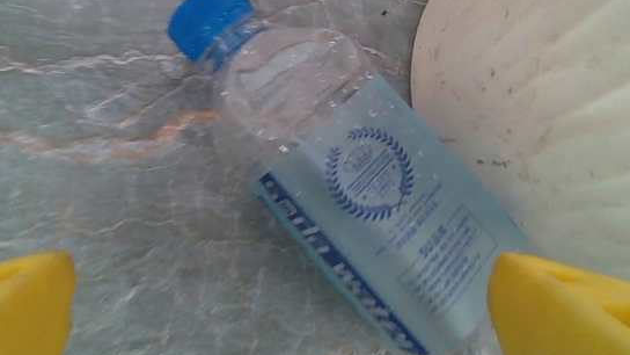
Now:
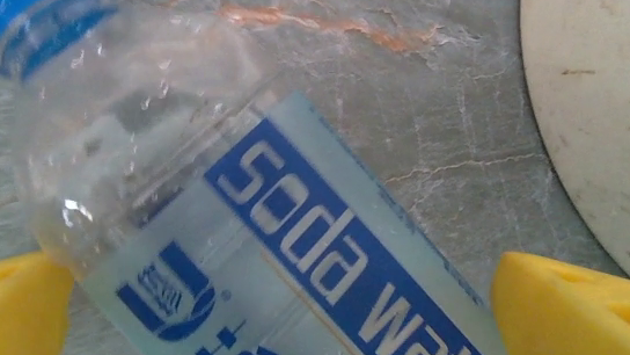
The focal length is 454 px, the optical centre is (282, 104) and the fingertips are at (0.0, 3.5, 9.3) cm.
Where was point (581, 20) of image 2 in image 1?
[443, 102]
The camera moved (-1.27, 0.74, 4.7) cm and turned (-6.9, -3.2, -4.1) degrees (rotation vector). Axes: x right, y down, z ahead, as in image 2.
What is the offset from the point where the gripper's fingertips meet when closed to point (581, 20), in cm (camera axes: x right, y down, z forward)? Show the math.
Match in image 1: (443, 102)
Lens distortion: small
With the camera's turn undone = (443, 102) rotated by (6.9, 3.2, 4.1) degrees = (475, 59)
Shift in x = 475 - 581 = -106 px
Pixels from centre = 475 - 282 = 193 px
Depth = (focal length * move right - pixels from centre * move ahead) / shift = (454 * (-1.27) - 193 * 4.7) / (-106) = (-576.58 - 907.1) / (-106) = -1483.68 / (-106) = 14.0 cm
Right of the camera = (x - centre x) * depth / focal length = (581 - 282) * 14.0 / 454 = 9.2 cm
Down from the camera = (y - centre y) * depth / focal length = (20 - 104) * 14.0 / 454 = -2.6 cm
Offset = (right, down, depth) - fingertips = (9.2, -2.6, 14.0) - (0.0, 3.5, 9.3) = (9.2, -6.1, 4.7) cm
Between the fingers? no
